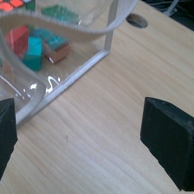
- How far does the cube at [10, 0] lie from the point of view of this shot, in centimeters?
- about 23.1 cm
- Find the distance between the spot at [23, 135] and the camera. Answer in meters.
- about 0.199 m
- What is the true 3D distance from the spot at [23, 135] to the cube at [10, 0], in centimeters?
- about 17.3 cm
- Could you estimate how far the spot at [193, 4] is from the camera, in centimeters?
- about 187.3 cm
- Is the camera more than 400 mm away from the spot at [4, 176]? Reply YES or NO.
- NO
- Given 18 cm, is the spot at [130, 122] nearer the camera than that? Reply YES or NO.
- NO
